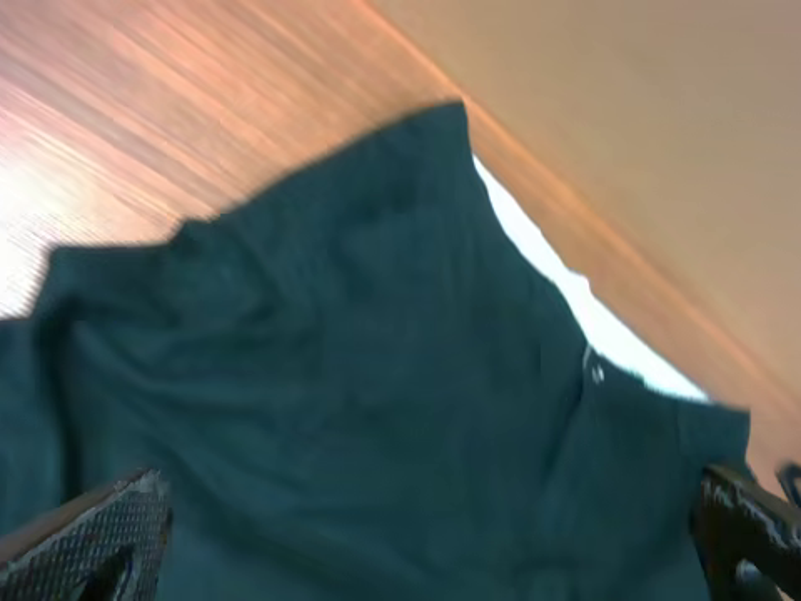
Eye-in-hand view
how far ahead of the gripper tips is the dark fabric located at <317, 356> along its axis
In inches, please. Something like 8.3 in.
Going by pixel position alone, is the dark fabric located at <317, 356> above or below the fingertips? The dark fabric located at <317, 356> appears above the fingertips in the image.
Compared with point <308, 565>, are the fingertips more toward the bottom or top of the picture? The fingertips are nearer the top of the picture than point <308, 565>.
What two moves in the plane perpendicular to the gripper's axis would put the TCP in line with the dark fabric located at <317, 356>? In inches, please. The gripper should go 2.8 in left and 4.0 in down.
